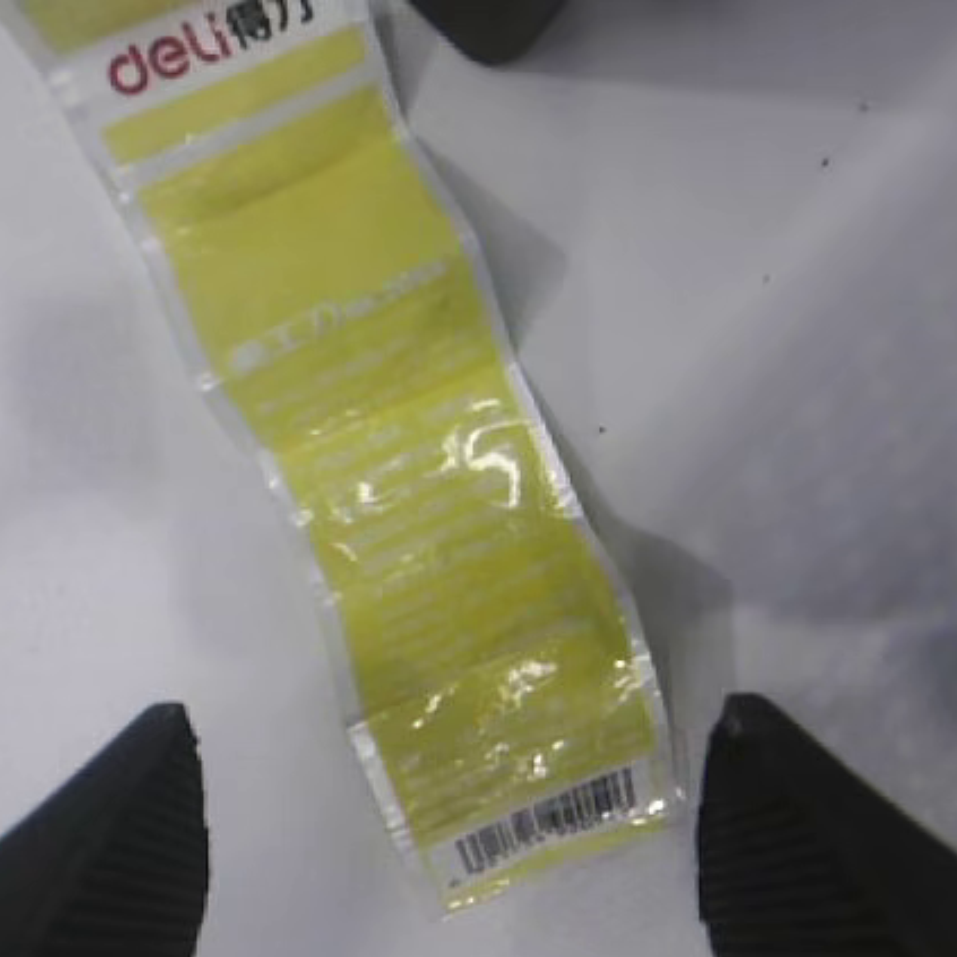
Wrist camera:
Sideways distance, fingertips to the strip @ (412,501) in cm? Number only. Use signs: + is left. +0.4
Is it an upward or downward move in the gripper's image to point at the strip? up
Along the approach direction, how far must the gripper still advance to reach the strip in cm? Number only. 3.6
